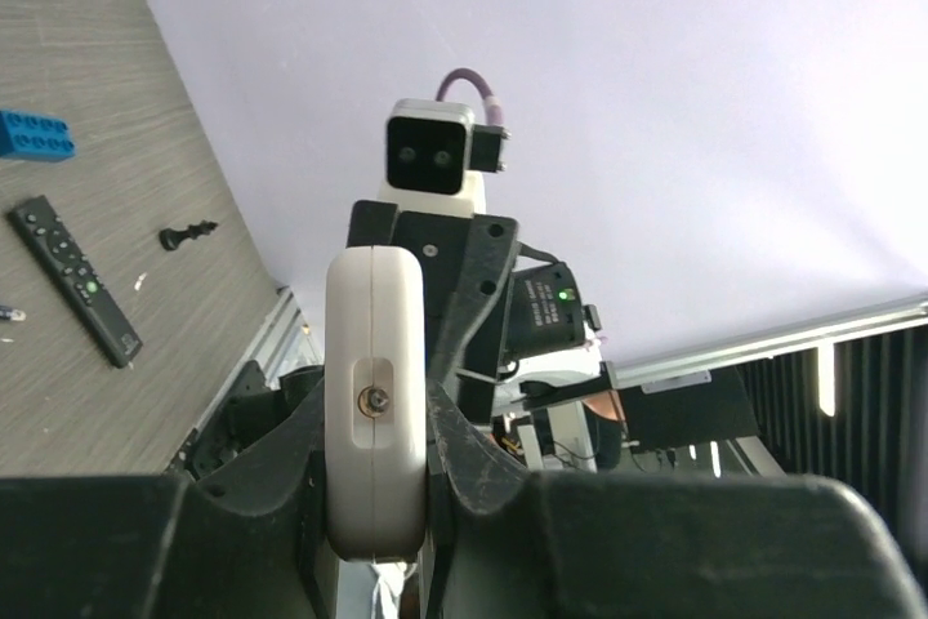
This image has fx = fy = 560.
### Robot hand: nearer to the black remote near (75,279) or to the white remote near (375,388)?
white remote

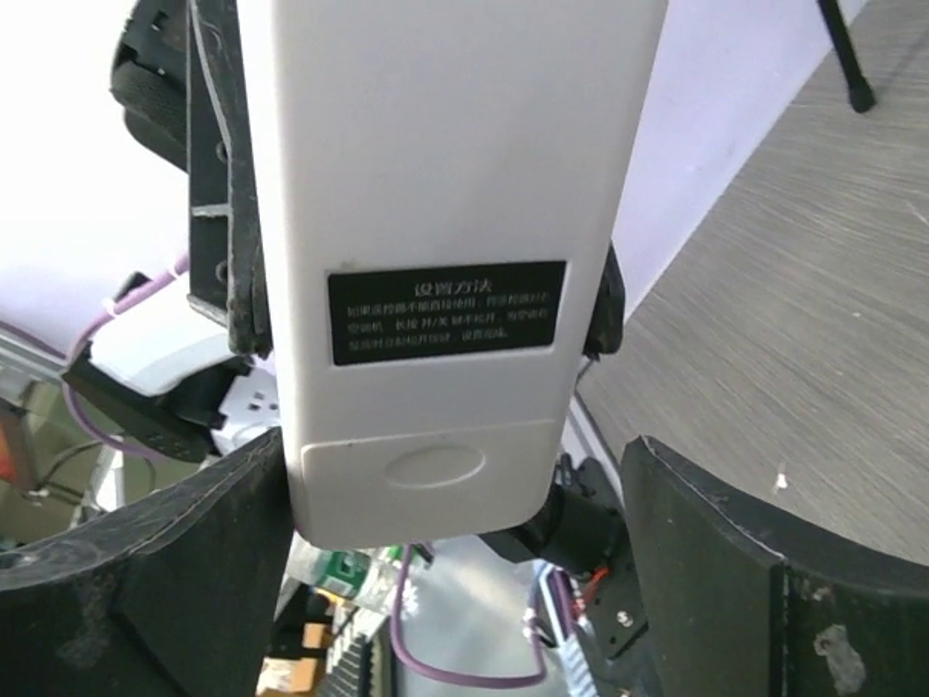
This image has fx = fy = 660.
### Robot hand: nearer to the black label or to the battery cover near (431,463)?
battery cover

